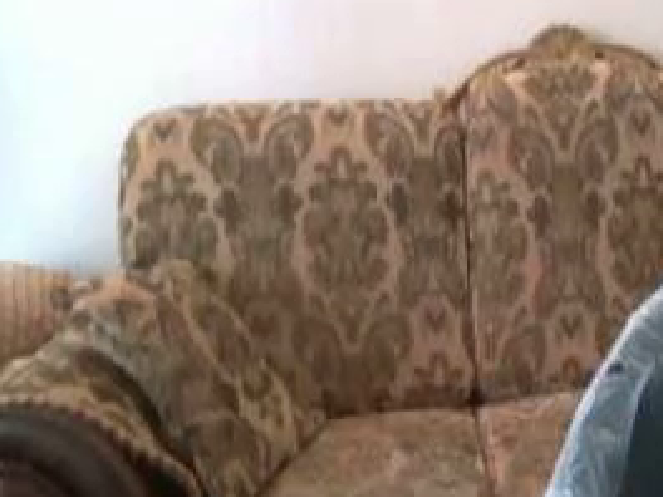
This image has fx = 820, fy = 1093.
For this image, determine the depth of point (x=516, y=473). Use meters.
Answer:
1.426 meters.
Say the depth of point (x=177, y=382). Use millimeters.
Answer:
1451 millimeters.
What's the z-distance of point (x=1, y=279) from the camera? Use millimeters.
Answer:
1940 millimeters.
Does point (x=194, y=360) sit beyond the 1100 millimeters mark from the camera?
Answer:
Yes.
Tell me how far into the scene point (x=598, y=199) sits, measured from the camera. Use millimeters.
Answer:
1804 millimeters.
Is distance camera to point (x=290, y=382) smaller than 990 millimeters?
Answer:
No.
